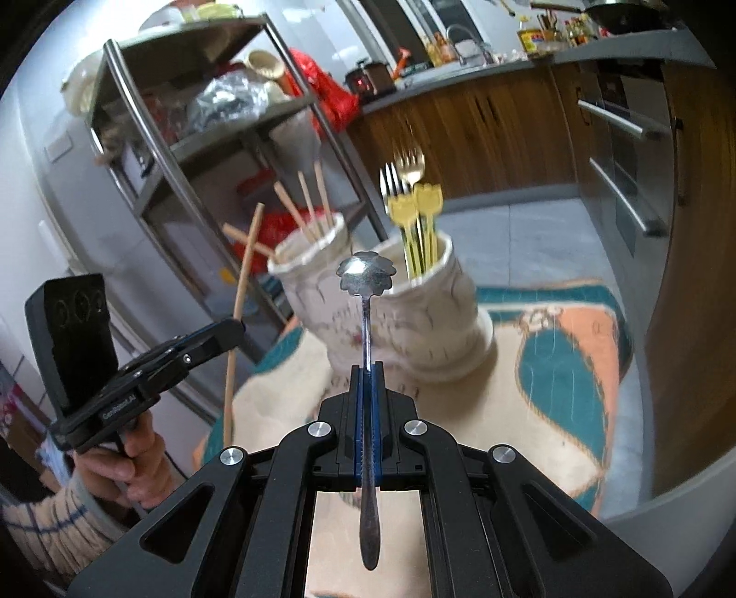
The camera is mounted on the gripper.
**Please estimate how far the chopstick holder @ 308,262 lies from the fork holder @ 433,318. Tell me briefly.**
Looks like 4.1 inches.

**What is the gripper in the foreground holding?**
The gripper is holding a metal spoon with a scalloped, flower-like head.

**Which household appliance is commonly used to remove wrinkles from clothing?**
A clothes iron.

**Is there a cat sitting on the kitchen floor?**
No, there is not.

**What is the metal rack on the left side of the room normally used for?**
It is normally used for storing household items on its shelves.

**At what distance from the camera does the metal shelf rack @ 184,152 appear? Tell me briefly.**
Maybe 16.5 inches.

**What's the range from the camera to the chopstick holder @ 308,262? Tell me briefly.**
Looks like 8.5 inches.

